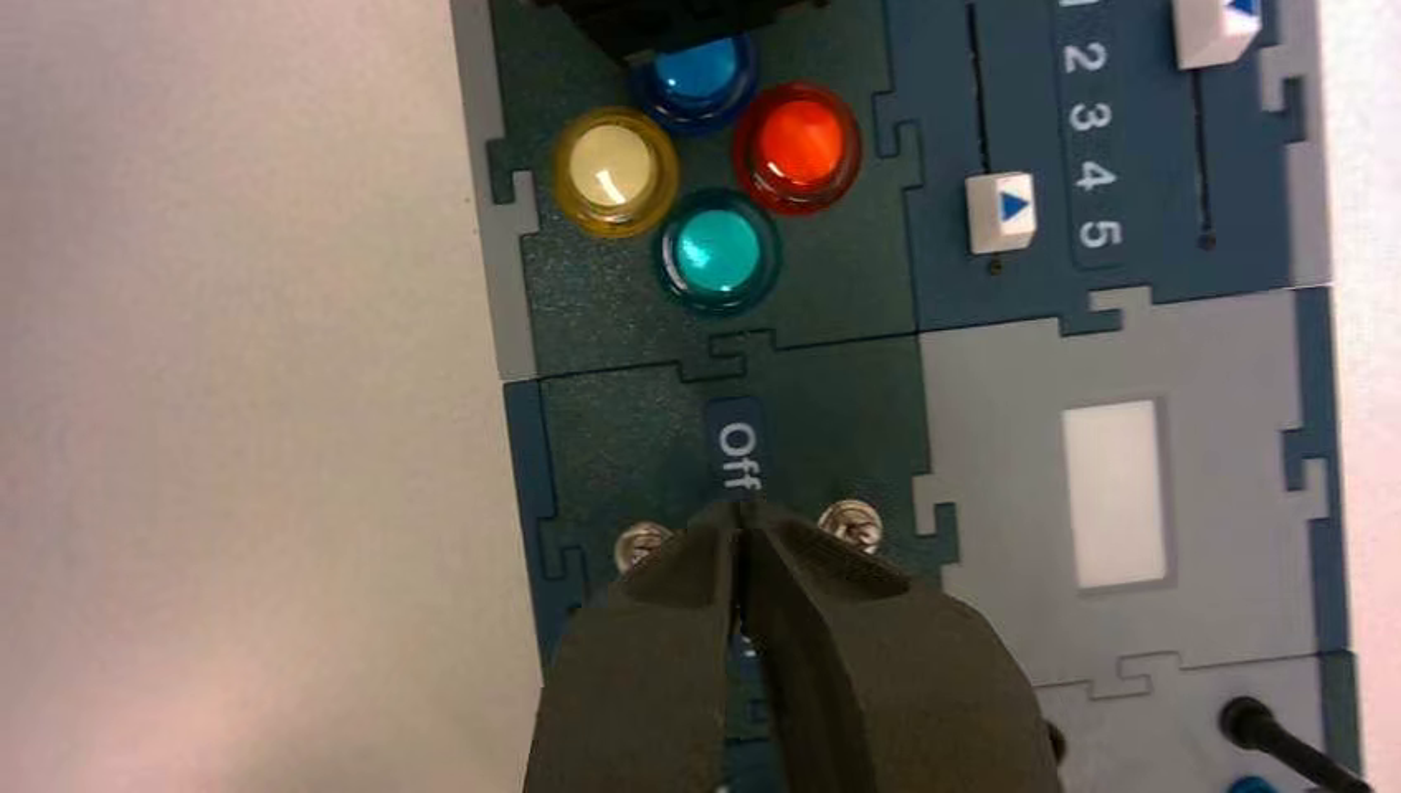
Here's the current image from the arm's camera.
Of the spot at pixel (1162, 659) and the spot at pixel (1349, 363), the spot at pixel (1162, 659) is higher.
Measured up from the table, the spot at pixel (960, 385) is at 8.6cm.
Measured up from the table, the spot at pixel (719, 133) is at 8.5cm.
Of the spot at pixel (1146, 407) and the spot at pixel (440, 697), the spot at pixel (440, 697) is lower.
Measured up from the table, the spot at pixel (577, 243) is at 8.6cm.
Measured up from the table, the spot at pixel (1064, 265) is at 8.6cm.
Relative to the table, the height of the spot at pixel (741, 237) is 9.4cm.
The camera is 26.9cm above the table.
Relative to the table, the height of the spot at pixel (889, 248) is 8.6cm.
